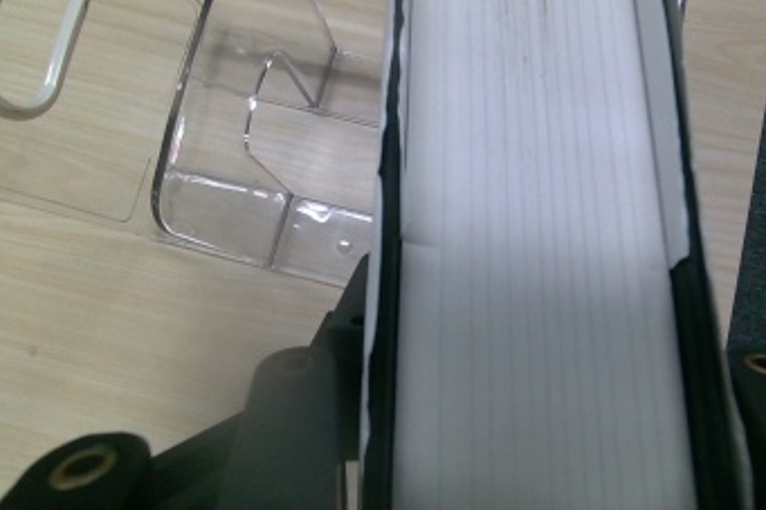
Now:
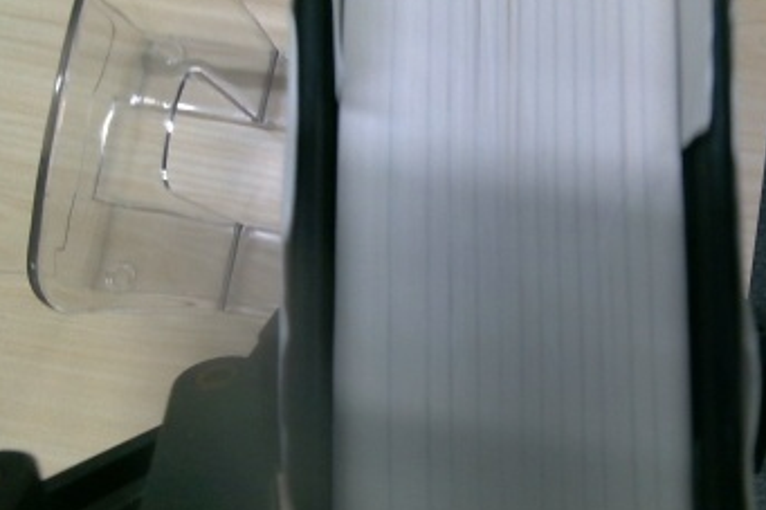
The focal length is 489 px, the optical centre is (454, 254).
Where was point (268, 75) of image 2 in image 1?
[326, 67]
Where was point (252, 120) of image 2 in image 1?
[310, 105]
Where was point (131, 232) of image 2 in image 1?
[195, 194]
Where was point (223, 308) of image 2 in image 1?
[270, 266]
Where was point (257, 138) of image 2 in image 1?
[312, 120]
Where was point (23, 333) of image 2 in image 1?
[95, 277]
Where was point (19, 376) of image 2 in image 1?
[89, 314]
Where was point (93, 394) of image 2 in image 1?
[152, 333]
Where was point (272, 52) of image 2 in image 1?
[332, 49]
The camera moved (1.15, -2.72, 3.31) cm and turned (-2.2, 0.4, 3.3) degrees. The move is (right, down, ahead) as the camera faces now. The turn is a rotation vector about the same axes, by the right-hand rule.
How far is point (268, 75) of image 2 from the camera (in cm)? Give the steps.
Same point in image 1: (326, 67)
Lens distortion: small
Corrected for the turn = (326, 67) rotated by (2.2, -0.4, -3.3) degrees = (309, 53)
Disparity in x = 309 − 268 = 41 px
Pixels from centre = 309 − 454 = -145 px
Depth = (focal length × move right − pixels from centre × move ahead) ÷ disparity = (489 × 1.15 − (-145) × 3.31) ÷ 41 = (562.35 − (-479.95)) ÷ 41 = 1042.3 ÷ 41 = 25.4 cm
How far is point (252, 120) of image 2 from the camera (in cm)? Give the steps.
Same point in image 1: (310, 105)
Lens distortion: small
Corrected for the turn = (310, 105) rotated by (2.2, -0.4, -3.3) degrees = (295, 93)
Disparity in x = 295 − 252 = 43 px
Pixels from centre = 295 − 454 = -159 px
Depth = (focal length × move right − pixels from centre × move ahead) ÷ disparity = (489 × 1.15 − (-159) × 3.31) ÷ 43 = (562.35 − (-526.29)) ÷ 43 = 1088.64 ÷ 43 = 25.3 cm
